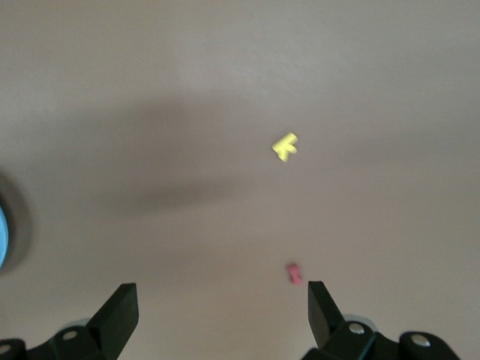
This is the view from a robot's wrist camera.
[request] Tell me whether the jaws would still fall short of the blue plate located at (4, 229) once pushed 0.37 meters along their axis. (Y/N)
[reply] N
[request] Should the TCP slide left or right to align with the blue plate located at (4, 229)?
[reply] left
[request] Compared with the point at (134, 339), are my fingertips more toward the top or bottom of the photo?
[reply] top
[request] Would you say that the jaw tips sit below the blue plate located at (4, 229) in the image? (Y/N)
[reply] Y
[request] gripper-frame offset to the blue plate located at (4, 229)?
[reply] 0.295 meters to the left, 0.027 meters down, 0.210 meters forward
